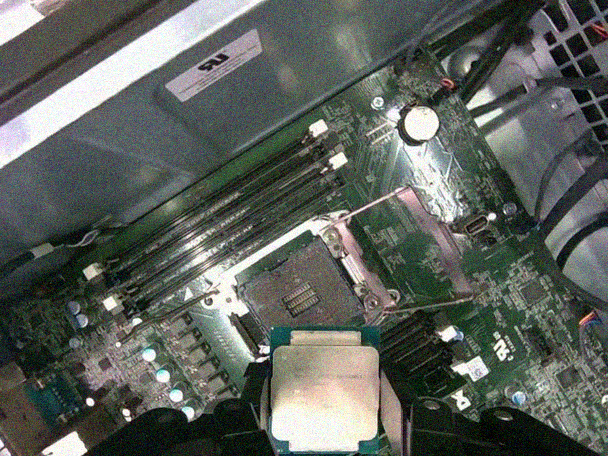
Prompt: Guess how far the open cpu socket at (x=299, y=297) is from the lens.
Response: roughly 22.4 centimeters

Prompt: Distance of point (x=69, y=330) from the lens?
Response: roughly 22.7 centimeters

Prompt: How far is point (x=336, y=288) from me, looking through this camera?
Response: roughly 22.3 centimeters

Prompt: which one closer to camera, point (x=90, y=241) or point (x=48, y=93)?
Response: point (x=48, y=93)

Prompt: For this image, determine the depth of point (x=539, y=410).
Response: roughly 23.3 centimeters

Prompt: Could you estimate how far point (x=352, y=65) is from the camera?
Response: roughly 19.2 centimeters

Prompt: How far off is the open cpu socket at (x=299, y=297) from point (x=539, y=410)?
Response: roughly 16.7 centimeters

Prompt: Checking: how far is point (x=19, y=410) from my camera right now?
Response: roughly 20.7 centimeters

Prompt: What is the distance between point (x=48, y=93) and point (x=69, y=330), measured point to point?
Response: roughly 20.0 centimeters

